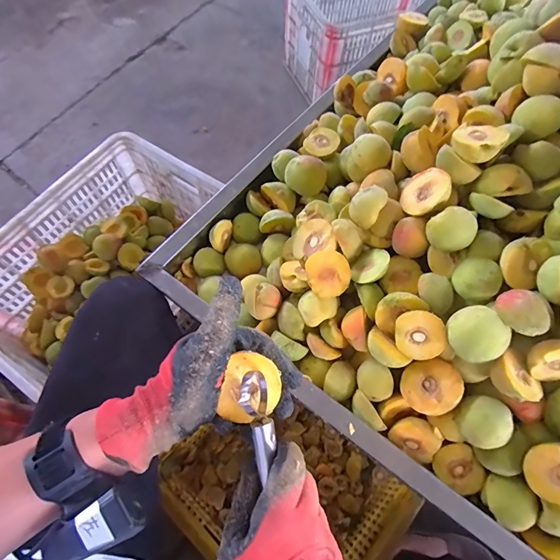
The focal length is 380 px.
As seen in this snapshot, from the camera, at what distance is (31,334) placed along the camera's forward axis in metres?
0.849

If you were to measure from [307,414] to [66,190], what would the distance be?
71.9 cm

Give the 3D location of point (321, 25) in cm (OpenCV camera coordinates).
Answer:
(11.9, -72.3, 106.7)

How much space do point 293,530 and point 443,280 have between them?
322 millimetres

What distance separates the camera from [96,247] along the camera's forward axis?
866 mm

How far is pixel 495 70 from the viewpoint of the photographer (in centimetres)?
54.5

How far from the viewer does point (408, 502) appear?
22.56 inches

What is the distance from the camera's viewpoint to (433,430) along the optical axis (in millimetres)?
447

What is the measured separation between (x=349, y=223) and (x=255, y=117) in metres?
0.951

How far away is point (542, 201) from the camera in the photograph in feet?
1.485

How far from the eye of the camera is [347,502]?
73.6 cm

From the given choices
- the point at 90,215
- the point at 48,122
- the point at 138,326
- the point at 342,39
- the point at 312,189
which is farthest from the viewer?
the point at 48,122

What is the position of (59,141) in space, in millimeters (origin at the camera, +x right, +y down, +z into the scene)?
(-716, -449, 1220)

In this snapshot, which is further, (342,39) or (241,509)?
(342,39)

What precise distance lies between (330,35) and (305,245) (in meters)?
0.850

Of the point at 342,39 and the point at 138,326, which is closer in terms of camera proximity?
the point at 138,326

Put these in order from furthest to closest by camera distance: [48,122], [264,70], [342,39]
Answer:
[264,70] > [48,122] > [342,39]

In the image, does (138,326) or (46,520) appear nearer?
(46,520)

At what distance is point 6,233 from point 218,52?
3.444ft

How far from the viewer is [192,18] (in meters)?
1.492

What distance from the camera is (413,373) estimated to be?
1.492 ft

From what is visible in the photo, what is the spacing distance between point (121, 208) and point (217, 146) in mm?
451

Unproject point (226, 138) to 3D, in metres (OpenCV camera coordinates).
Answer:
(-0.182, -0.482, 1.279)
